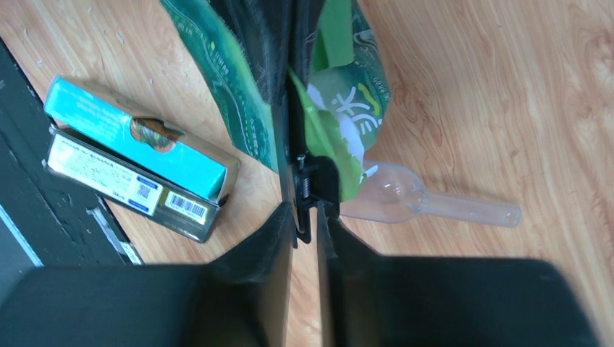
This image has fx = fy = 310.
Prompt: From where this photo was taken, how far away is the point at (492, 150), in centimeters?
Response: Approximately 32.6 cm.

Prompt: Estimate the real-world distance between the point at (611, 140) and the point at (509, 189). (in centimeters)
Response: Approximately 10.7 cm.

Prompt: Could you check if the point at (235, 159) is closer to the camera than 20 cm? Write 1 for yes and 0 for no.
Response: 0

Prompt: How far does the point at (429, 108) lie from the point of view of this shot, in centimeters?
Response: Approximately 32.2 cm.

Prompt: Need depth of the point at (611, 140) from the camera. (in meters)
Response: Approximately 0.315 m.

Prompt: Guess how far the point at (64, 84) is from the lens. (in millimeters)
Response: Approximately 295 mm.

